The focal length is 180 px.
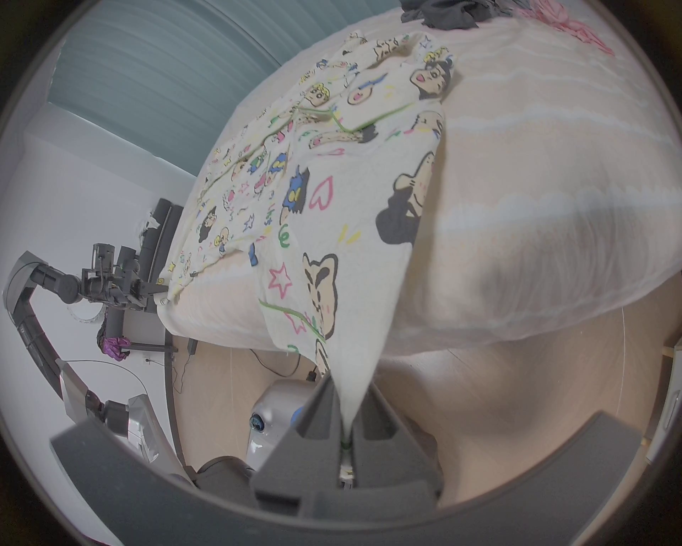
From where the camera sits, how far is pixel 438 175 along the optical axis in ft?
0.32

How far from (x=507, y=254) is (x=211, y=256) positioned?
1.032 feet

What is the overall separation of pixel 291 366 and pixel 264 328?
1.809 ft

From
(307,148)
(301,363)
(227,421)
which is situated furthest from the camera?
(227,421)

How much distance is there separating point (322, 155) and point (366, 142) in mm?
31

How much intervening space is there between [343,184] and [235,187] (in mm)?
253

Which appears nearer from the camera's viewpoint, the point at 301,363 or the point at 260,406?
the point at 260,406

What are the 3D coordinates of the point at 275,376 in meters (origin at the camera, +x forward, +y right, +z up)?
(0.663, -0.268, -0.419)

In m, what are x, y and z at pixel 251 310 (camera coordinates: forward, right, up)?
(0.173, -0.091, -0.038)

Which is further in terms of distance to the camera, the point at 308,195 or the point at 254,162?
the point at 254,162

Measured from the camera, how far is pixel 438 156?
9.8 centimetres

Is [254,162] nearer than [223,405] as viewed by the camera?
Yes

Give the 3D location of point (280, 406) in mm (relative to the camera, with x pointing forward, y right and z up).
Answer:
(332, -132, -286)

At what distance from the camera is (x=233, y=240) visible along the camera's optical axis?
19.4 centimetres

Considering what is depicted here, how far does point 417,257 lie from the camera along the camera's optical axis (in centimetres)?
9.9

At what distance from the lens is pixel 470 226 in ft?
0.28

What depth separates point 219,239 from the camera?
23.2cm

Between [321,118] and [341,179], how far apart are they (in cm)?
13.0

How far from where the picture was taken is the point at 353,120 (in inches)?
5.06

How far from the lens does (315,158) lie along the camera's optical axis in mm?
115

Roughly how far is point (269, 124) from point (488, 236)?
400 mm

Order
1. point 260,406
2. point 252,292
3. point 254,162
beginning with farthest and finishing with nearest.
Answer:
point 260,406
point 254,162
point 252,292

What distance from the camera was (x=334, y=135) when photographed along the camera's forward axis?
0.423ft
